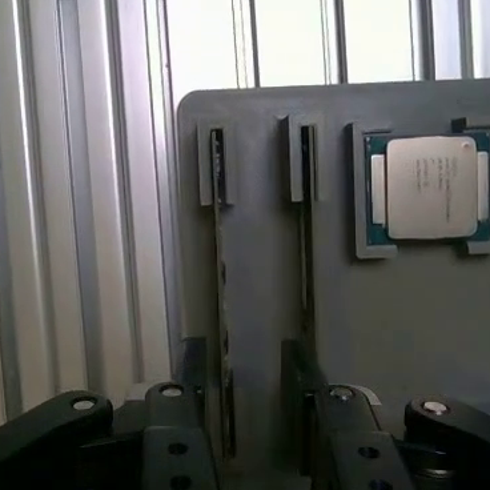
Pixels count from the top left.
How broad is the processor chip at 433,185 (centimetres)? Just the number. 4.0
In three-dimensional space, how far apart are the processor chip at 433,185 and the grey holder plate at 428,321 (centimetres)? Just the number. 6.2
